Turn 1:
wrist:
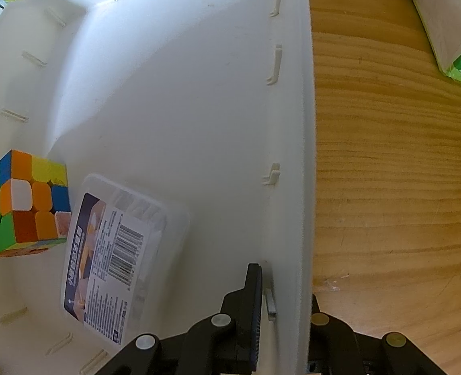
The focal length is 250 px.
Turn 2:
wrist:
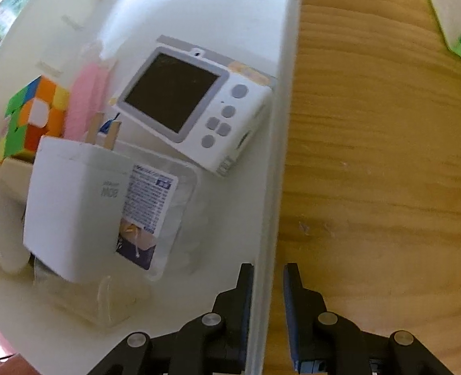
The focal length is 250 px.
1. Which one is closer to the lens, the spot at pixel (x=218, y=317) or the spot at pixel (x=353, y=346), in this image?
It's the spot at pixel (x=353, y=346).
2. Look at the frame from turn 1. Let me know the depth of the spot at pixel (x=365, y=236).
It's roughly 14.0 centimetres from the lens.
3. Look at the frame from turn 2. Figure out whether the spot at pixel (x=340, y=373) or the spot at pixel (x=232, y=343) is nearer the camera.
That would be the spot at pixel (x=340, y=373).
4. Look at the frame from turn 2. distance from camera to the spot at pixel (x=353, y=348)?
5.7 centimetres, roughly.
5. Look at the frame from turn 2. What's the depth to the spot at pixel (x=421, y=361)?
Roughly 4.4 centimetres.
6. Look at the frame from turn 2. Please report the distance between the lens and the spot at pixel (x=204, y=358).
Roughly 6.6 centimetres from the viewpoint.
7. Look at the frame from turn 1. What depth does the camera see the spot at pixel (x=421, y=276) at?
It's about 12.9 centimetres away.
